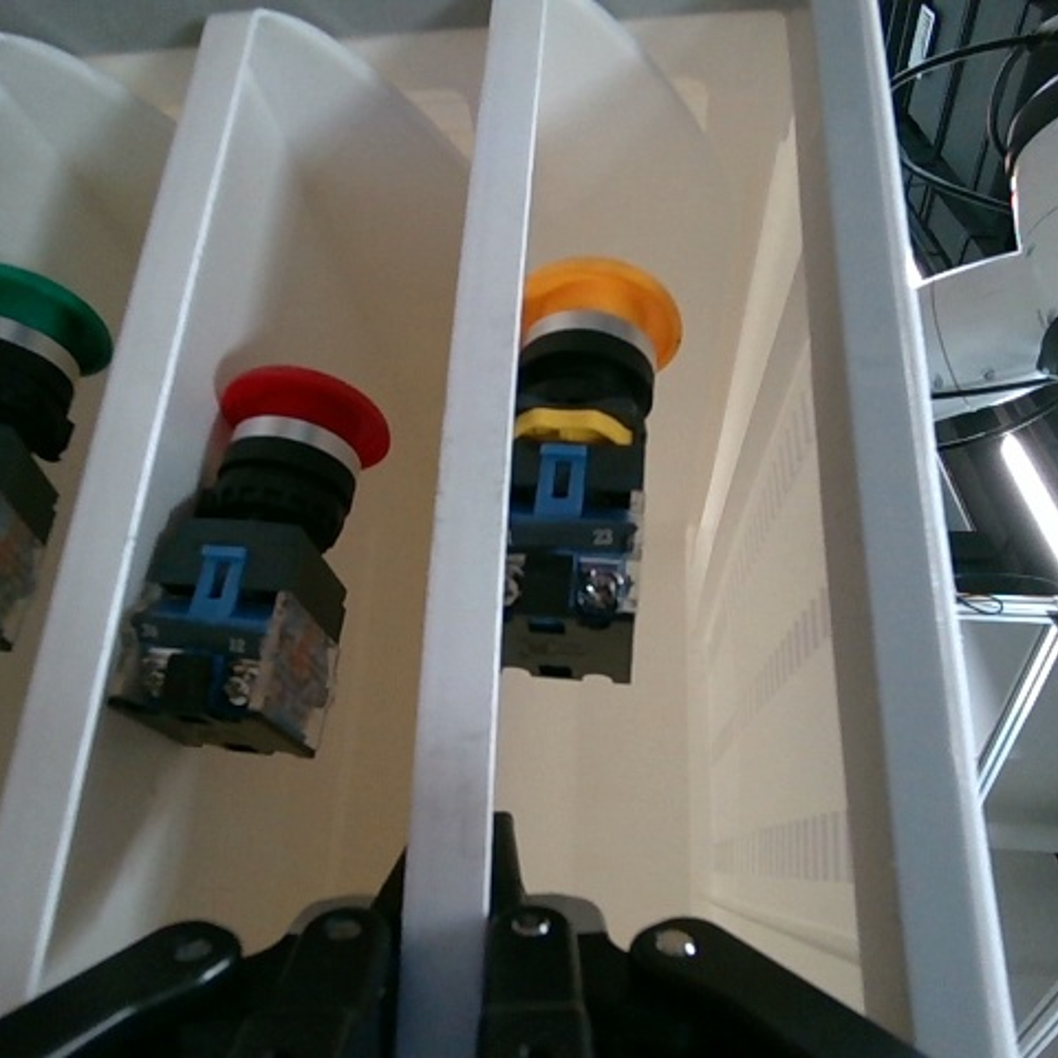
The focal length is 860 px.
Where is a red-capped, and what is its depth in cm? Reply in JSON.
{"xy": [287, 391], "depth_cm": 17.9}
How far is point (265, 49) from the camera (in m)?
0.190
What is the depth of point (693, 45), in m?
0.193
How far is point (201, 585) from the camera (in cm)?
15.8
